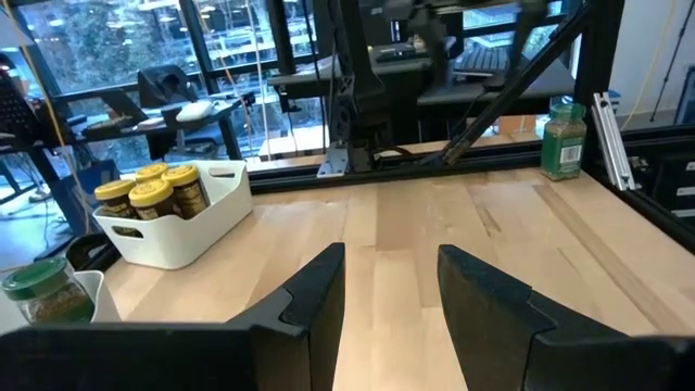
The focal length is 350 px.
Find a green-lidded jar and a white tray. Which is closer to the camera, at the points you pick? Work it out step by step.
Green-lidded jar: at (566, 128), depth: about 50.1 cm
White tray: at (177, 239), depth: about 45.4 cm
Depths: 45.4 < 50.1
Closer: white tray
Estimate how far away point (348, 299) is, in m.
0.371
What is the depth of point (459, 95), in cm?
83.4
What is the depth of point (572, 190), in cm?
49.6
